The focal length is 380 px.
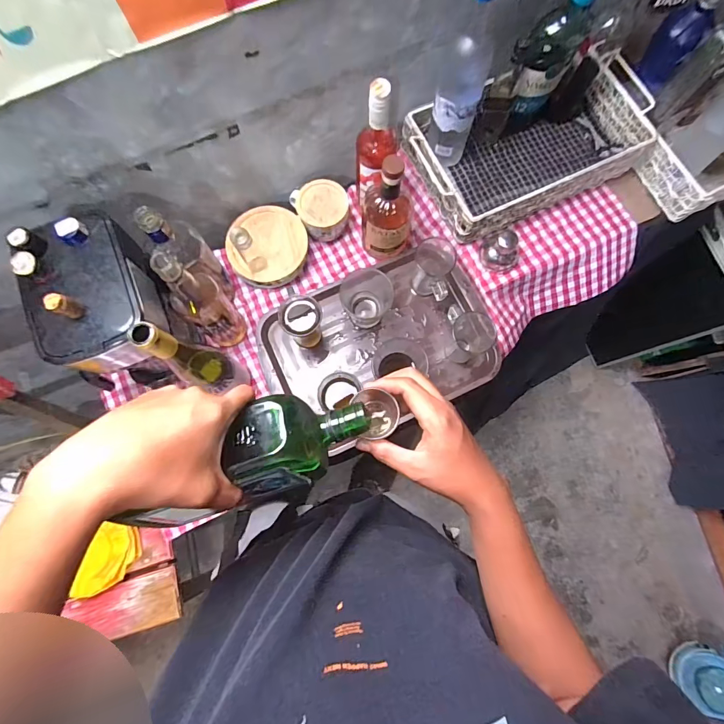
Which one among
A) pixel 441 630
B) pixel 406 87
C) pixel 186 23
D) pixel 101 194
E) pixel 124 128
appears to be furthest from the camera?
pixel 406 87

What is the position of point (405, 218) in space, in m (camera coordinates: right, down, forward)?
(0.076, -0.250, 0.665)

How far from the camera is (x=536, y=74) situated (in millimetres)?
653

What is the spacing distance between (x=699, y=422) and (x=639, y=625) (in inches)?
26.62

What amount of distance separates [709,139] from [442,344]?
566 mm

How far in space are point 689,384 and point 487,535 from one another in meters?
1.289

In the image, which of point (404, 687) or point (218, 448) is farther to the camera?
point (218, 448)

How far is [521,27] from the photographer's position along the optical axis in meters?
0.622

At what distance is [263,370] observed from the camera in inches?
28.04

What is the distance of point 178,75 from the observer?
0.477 meters

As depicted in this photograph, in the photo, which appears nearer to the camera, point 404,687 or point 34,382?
point 404,687

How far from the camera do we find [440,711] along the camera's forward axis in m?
0.203

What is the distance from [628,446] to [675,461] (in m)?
0.168

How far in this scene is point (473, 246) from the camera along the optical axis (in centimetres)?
72.9

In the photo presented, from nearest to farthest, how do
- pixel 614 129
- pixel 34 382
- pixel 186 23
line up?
1. pixel 186 23
2. pixel 614 129
3. pixel 34 382

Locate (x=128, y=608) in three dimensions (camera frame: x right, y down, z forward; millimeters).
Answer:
(-532, 560, 865)

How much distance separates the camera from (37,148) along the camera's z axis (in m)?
0.471

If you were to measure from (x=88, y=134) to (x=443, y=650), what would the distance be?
0.672 m

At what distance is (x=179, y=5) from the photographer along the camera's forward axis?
1.340ft

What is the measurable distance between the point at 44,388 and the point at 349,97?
1.025 meters

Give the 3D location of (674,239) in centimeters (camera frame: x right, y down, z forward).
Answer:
(79.9, -31.4, 97.4)

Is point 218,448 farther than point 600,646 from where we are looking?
No

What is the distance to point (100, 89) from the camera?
450 millimetres
